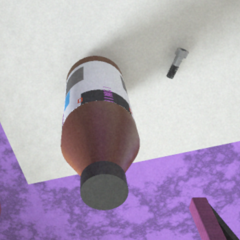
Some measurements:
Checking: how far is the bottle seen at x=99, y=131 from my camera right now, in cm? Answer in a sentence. I'd say 23 cm.
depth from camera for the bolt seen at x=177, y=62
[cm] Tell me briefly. 34 cm or so.
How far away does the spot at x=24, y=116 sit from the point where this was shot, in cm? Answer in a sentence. The depth is 36 cm.
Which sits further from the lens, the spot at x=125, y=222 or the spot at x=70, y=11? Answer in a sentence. The spot at x=125, y=222 sits farther back.
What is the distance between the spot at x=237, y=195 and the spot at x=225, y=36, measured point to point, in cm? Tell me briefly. ~22 cm
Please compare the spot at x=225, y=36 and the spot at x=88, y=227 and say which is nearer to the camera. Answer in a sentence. The spot at x=225, y=36 is in front.
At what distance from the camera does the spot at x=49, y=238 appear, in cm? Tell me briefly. Close to 47 cm.
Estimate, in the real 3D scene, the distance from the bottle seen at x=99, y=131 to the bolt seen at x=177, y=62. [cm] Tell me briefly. 15 cm or so.
